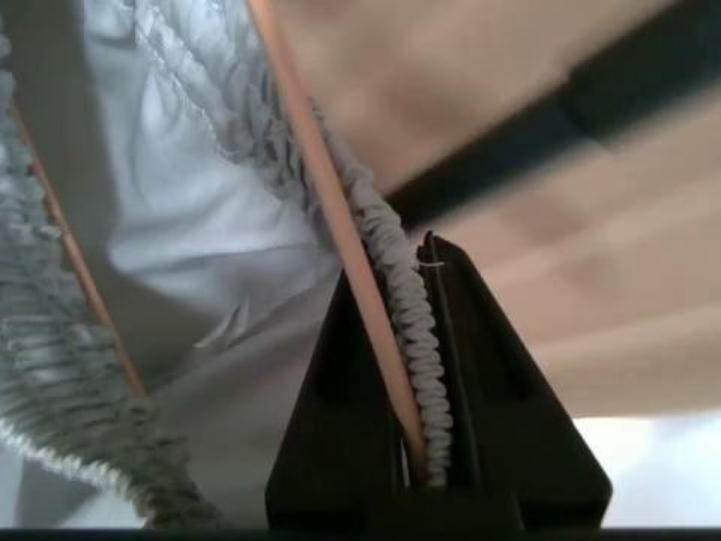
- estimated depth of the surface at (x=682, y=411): 70.7cm
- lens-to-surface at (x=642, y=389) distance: 73.4cm
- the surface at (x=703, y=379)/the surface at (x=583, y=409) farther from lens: the surface at (x=583, y=409)
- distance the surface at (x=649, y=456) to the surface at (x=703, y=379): 14.8cm
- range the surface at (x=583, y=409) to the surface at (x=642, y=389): 11.2cm
